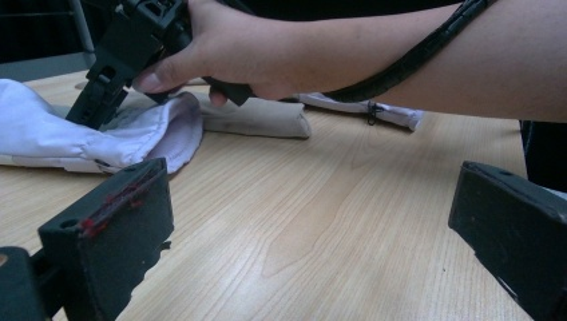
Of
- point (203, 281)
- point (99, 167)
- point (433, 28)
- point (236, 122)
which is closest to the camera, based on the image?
point (203, 281)

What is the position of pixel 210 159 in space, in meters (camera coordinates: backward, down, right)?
(-0.250, -0.001, -0.063)

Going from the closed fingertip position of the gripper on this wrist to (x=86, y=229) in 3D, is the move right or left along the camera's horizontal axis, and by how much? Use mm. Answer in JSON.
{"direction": "left", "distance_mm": 49}

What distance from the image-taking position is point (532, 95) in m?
0.192

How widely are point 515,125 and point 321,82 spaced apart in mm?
269

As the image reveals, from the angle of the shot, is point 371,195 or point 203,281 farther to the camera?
point 371,195

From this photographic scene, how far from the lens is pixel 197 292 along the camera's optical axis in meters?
0.144

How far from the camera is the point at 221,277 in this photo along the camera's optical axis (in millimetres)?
152

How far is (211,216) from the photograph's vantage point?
191 mm

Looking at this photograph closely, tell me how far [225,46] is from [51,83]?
0.354 m

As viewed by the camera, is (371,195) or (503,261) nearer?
(503,261)

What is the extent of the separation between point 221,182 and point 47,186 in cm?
12.7

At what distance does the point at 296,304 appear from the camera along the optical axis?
0.141 metres

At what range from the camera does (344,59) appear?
0.207m

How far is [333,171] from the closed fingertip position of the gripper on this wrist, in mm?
131

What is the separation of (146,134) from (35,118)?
3.47 inches

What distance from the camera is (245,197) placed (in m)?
0.209

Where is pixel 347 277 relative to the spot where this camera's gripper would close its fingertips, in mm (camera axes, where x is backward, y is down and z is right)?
(-41, 55, 24)

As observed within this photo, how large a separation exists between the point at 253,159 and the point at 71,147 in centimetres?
13.4

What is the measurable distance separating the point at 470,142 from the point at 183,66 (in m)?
0.281

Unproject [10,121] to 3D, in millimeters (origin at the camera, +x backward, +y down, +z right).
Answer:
(-217, -30, -206)

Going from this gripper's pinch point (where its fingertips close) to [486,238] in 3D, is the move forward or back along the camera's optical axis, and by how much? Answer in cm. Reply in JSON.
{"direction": "back", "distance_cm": 3.4}

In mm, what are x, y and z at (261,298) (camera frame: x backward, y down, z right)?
(-142, 68, -11)

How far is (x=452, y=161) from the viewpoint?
26.1cm

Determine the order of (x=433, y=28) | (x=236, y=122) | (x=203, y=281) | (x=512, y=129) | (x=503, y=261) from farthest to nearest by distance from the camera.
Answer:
(x=512, y=129) > (x=236, y=122) > (x=433, y=28) > (x=203, y=281) > (x=503, y=261)

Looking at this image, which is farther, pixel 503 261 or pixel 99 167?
pixel 99 167

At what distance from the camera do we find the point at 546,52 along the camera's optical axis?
17.8 centimetres
